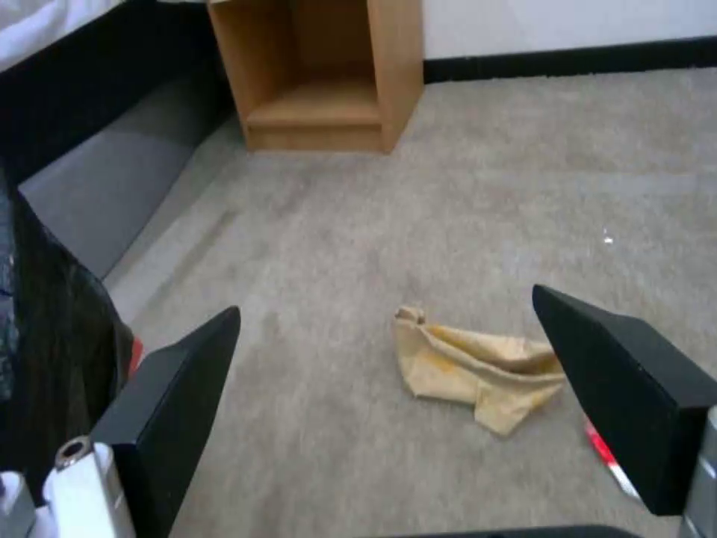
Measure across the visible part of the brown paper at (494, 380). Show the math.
Real span ≈ 16.4 cm
Opposite edges: (397, 354), (551, 396)
Apparent span = √((551 - 397)² + (396 - 354)²) = 160 px
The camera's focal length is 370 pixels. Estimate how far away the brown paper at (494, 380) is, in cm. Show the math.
Distance from the camera = focal length × real span / apparent span = 370 × 16.4 / 160 = 37.9 cm
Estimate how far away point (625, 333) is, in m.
0.091
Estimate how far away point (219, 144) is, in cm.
104.9
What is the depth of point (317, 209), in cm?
73.6
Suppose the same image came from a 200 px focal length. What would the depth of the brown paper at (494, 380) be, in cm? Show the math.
Distance from the camera = focal length × real span / apparent span = 200 × 16.4 / 160 = 20.5 cm
